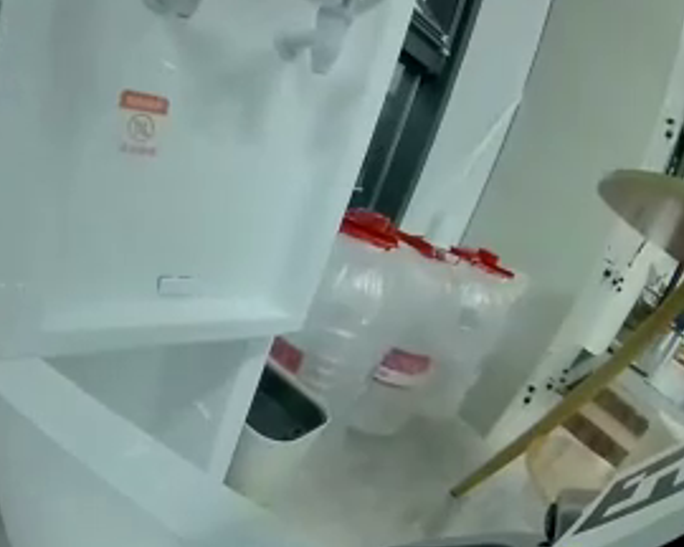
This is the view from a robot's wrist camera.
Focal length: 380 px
- Out of the spot at pixel (345, 178) and the spot at pixel (82, 284), which is closer in?
- The spot at pixel (82, 284)
- Out of the spot at pixel (203, 87) and the spot at pixel (416, 264), which is closer in?
- The spot at pixel (203, 87)
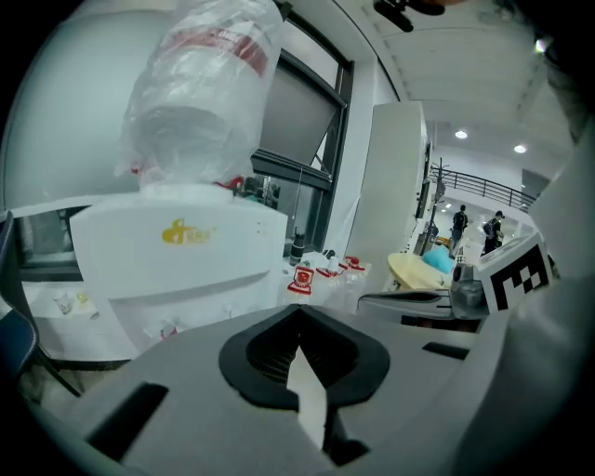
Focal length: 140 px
- Out of the spot at pixel (357, 191) and the dispenser at (177, 250), which is closer in?
- The dispenser at (177, 250)
- Out of the spot at pixel (403, 258) and the spot at pixel (415, 192), which is closer in?
- The spot at pixel (403, 258)
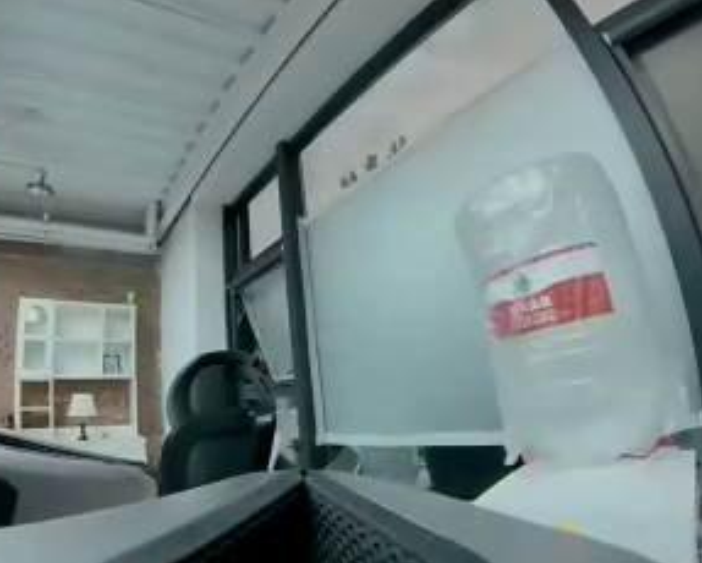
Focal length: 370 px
- Out of the spot at pixel (155, 363) and the bottle at (566, 321), which is closer in?
- The bottle at (566, 321)
- Out of the spot at pixel (40, 309) and the spot at pixel (363, 11), which is closer in?
- The spot at pixel (363, 11)
